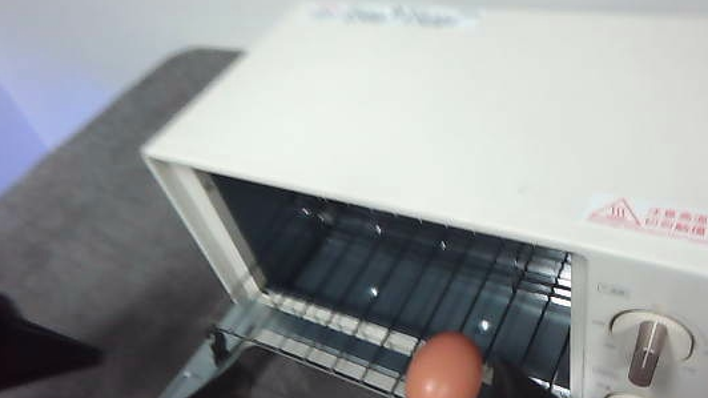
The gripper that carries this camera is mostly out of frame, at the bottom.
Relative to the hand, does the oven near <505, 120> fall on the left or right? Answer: I'd say right.
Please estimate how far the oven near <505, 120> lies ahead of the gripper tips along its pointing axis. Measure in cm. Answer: 24.2cm along the approach axis.
